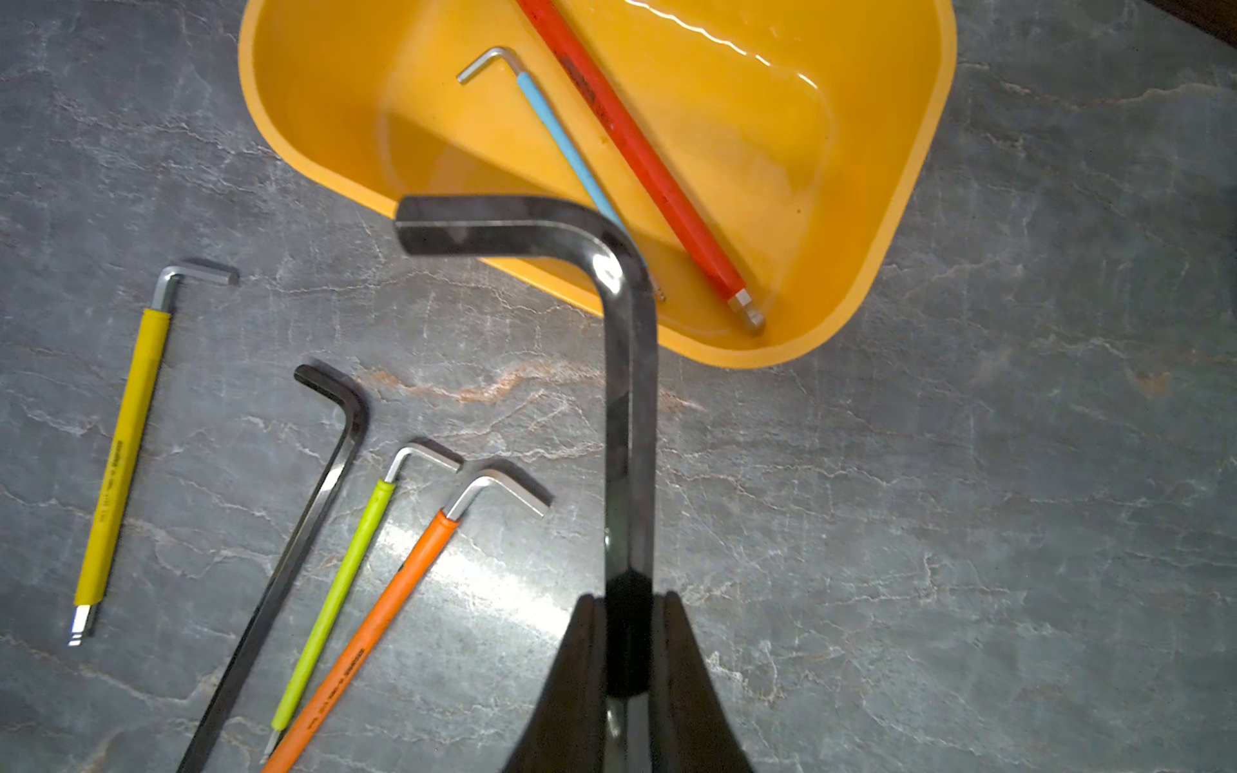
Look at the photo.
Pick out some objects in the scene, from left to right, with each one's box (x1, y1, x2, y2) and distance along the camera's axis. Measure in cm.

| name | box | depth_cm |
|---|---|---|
| yellow hex key | [68, 262, 238, 647] | 21.3 |
| yellow plastic bin | [239, 0, 956, 368] | 21.4 |
| lime green hex key | [264, 440, 463, 759] | 20.8 |
| orange hex key | [517, 0, 764, 333] | 20.6 |

